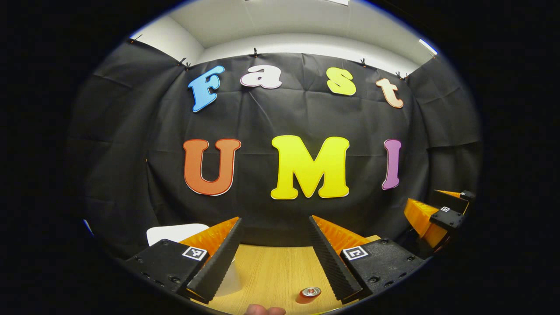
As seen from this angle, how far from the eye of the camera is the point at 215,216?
0.53 metres

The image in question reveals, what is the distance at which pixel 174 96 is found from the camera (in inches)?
23.37

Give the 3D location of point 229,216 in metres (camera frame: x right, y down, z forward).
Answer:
(-0.210, 0.274, 0.529)

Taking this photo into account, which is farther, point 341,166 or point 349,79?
point 349,79

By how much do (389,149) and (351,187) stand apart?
0.983ft

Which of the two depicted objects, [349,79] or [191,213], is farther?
[349,79]

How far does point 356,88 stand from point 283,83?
0.41 metres

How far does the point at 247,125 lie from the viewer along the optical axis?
1.884 ft

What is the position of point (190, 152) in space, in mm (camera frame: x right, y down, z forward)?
(-414, -43, 561)

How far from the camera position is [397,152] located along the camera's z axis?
518mm

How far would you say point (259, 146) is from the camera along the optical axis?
557 millimetres

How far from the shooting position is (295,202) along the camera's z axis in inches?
20.70

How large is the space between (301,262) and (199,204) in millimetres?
534

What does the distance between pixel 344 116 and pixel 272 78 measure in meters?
0.42

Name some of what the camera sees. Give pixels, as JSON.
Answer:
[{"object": "pop can", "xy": [309, 293]}, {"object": "white bin", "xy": [175, 232]}, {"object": "wooden desk", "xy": [275, 271]}]

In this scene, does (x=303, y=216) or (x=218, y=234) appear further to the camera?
(x=303, y=216)

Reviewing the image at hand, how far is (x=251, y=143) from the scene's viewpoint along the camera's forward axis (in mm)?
561

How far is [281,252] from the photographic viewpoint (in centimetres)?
52.3
